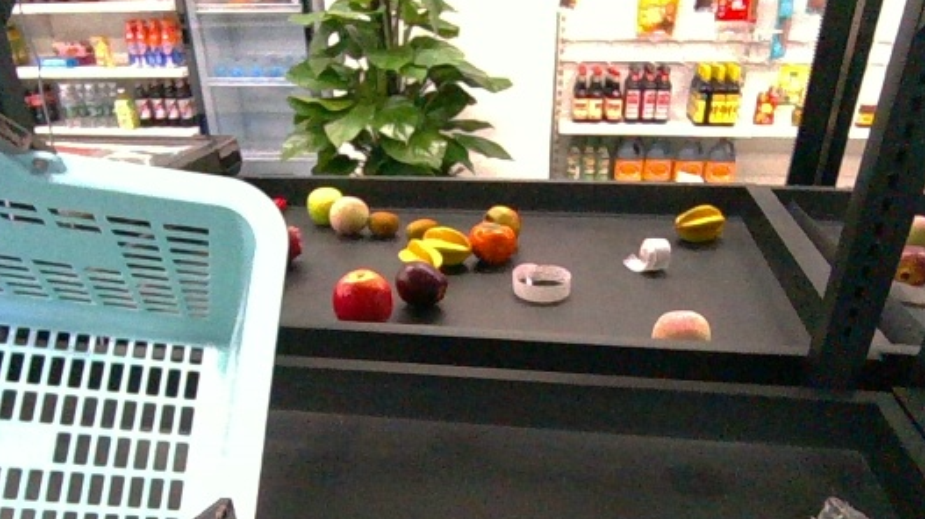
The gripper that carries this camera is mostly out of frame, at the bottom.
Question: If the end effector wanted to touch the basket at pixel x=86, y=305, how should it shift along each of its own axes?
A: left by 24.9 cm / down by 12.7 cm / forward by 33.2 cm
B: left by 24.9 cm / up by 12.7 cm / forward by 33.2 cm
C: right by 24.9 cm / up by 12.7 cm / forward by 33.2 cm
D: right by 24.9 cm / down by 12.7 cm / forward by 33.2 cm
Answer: A

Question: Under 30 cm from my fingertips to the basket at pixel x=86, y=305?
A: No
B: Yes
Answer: A

